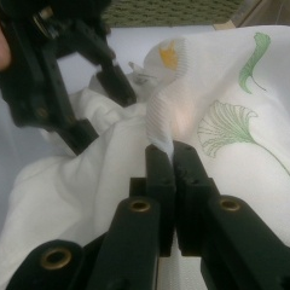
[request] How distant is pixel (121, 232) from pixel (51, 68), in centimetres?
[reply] 12.0 centimetres
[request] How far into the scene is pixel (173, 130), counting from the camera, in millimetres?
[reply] 136 millimetres
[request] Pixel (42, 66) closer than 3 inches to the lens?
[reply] no
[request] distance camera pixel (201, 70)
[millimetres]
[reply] 156 millimetres
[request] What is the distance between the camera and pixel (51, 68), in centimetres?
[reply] 15.0 centimetres
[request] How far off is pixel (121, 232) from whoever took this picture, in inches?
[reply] 2.4 inches
